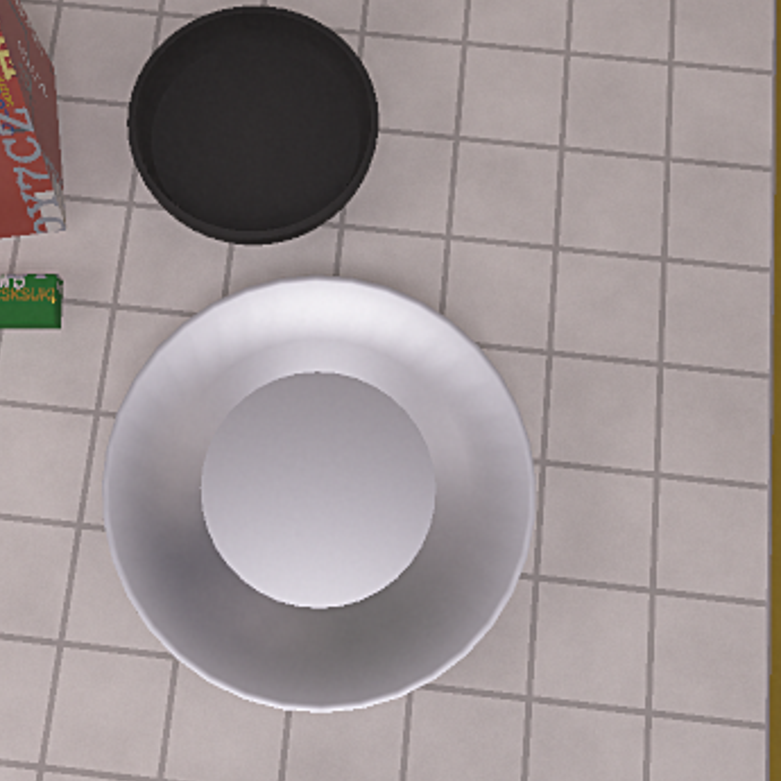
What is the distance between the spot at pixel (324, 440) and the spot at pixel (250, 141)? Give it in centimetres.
~14.2 cm
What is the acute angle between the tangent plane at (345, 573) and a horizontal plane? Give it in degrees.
~0 degrees
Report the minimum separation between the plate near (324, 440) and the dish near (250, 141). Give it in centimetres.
~1.8 cm
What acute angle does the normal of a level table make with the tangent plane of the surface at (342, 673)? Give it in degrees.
~61 degrees
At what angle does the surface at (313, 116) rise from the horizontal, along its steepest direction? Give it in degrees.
~0 degrees
